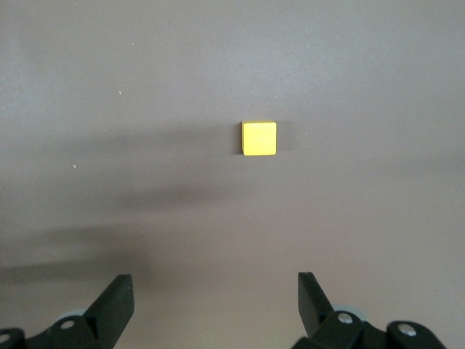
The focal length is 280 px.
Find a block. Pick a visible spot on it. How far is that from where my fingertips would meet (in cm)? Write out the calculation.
Where the fingertips would meet: at (215, 278), depth ≈ 16.4 cm
Block: at (260, 138), depth ≈ 42.9 cm
Ahead = object depth − fingertip depth = 42.9 − 16.4 = 26.5 cm
Right of the fingertips ≈ 5.1 cm
Down from the fingertips ≈ -11.6 cm
Straight-line distance = √(ahead² + right² + down²) = √(26.5² + 5.1² + (-11.6)²) = 29.4 cm
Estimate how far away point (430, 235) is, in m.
0.53
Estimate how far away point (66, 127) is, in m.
0.46
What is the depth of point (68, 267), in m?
0.53
